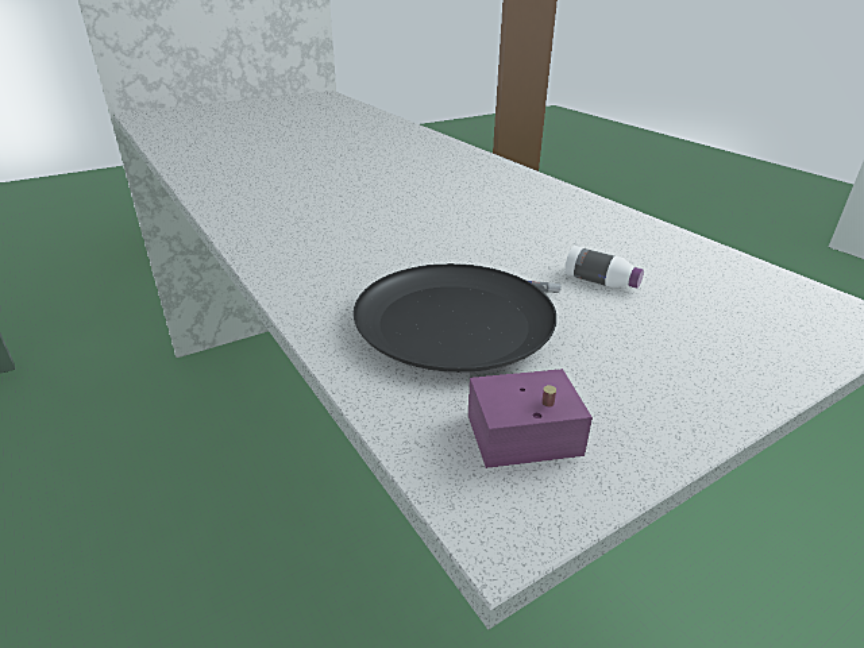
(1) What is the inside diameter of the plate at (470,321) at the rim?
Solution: 26.5 centimeters
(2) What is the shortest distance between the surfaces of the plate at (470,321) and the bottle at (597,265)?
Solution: 8.3 centimeters
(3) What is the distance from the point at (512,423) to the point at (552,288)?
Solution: 36.0 centimeters
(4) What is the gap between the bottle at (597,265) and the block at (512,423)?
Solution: 28.9 centimeters
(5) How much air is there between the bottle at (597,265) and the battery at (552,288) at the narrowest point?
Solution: 3.8 centimeters
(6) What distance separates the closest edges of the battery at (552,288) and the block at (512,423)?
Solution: 25.7 centimeters
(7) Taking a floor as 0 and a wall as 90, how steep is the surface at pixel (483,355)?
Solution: 1 deg
